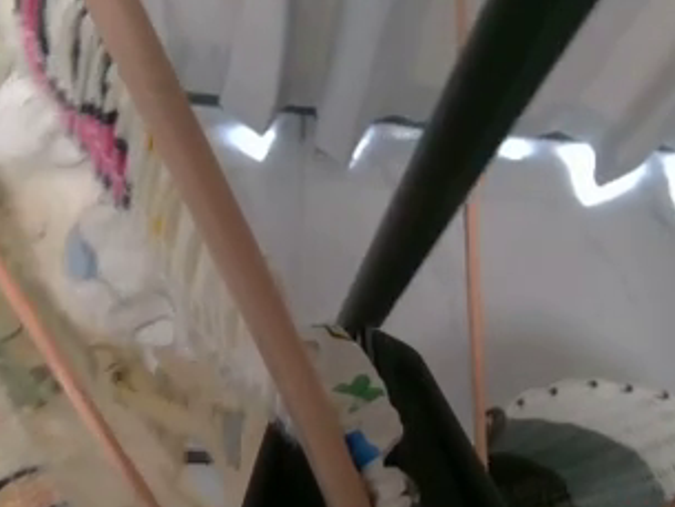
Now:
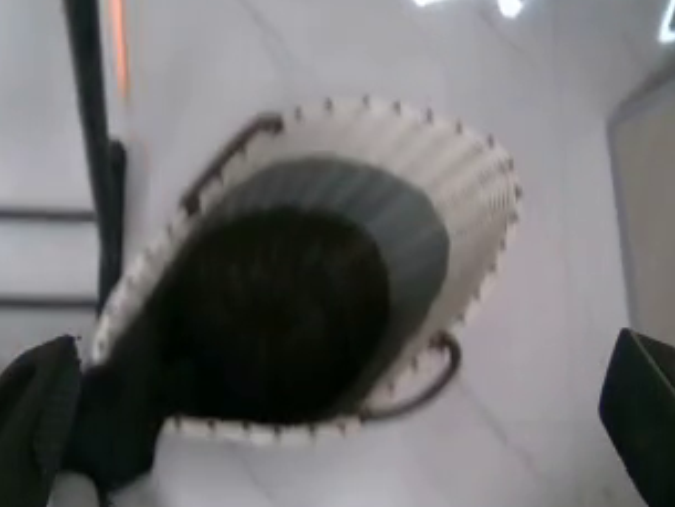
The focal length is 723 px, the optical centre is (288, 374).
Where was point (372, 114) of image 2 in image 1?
[601, 395]
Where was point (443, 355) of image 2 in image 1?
out of view
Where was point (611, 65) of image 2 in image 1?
out of view
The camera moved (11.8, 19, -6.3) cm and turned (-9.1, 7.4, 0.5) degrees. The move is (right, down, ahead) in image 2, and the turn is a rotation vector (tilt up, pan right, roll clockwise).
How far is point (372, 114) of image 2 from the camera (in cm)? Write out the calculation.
Same point in image 1: (601, 395)
Lens distortion: small
With the camera's turn undone = (601, 395) rotated by (9.1, -7.4, -0.5) degrees = (497, 279)
Disparity in y = 279 - 114 = 165 px
Pixels from centre = 279 - 374 = -95 px
Depth = (focal length * move down - pixels from centre * move ahead) / disparity = (723 * 19 - (-95) * (-6.3)) / 165 = (13737 - 598.5) / 165 = 13138.5 / 165 = 79.6 cm
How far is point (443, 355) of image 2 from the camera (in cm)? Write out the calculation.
Same point in image 1: out of view, so can't triangulate
Depth ≈ 76.7 cm
